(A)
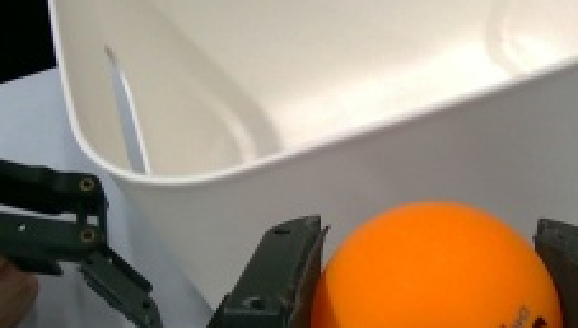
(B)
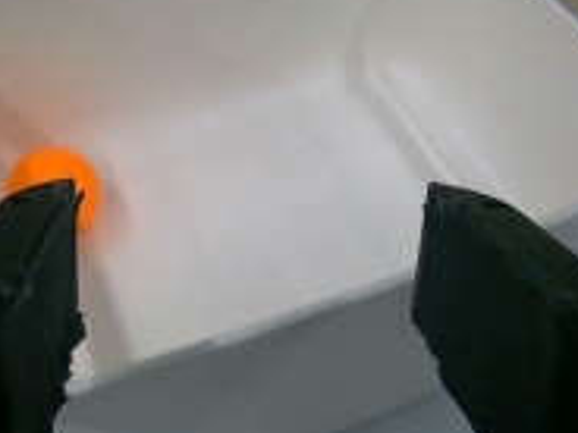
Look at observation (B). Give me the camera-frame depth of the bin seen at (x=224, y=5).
30.1cm

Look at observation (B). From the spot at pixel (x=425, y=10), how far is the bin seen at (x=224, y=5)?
9.8cm

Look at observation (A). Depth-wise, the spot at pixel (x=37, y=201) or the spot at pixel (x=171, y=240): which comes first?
the spot at pixel (x=171, y=240)

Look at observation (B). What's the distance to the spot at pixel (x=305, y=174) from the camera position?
32.9cm

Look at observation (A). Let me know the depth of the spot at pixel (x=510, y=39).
35.6cm

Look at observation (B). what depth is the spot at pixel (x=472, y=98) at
33.0cm

